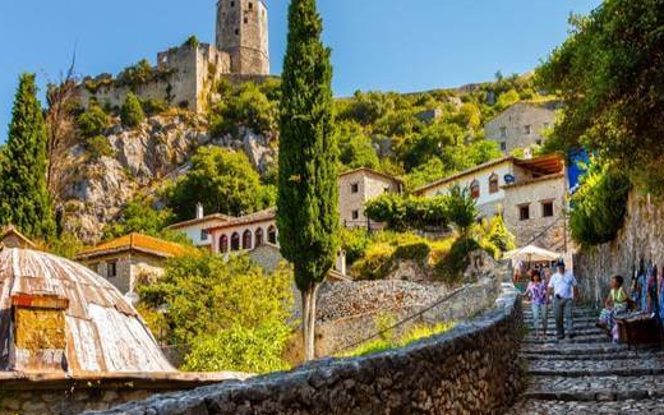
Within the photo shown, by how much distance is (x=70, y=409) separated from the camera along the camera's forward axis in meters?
8.72

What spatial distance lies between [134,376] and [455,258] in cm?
2801

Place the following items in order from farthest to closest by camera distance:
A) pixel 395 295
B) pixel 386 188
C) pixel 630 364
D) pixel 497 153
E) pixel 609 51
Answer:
pixel 497 153 > pixel 386 188 > pixel 395 295 > pixel 630 364 > pixel 609 51

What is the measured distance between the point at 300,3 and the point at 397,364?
2248 cm

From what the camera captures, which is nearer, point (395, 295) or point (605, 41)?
point (605, 41)

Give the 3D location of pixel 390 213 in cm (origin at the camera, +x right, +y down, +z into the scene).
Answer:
(430, 48, 4875)

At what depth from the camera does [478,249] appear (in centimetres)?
3508

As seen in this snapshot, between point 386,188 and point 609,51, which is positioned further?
point 386,188

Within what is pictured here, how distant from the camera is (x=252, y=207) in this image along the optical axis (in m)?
66.5

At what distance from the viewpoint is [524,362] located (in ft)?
36.9

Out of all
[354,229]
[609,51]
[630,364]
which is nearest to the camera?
[609,51]

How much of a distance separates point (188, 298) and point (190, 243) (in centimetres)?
2564

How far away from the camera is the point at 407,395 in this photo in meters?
5.34

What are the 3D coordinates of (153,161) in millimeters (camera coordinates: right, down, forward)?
(-20242, -5187, 78808)

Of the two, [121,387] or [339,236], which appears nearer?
[121,387]

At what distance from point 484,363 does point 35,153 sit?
24.2 metres

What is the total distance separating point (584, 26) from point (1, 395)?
30.8 feet

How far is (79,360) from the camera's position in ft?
32.5

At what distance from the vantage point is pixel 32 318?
32.1 ft

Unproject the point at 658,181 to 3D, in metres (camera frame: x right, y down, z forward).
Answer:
(5.33, -0.42, 10.49)

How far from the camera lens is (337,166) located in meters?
25.6

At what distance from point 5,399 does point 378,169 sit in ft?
216

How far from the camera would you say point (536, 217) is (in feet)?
148
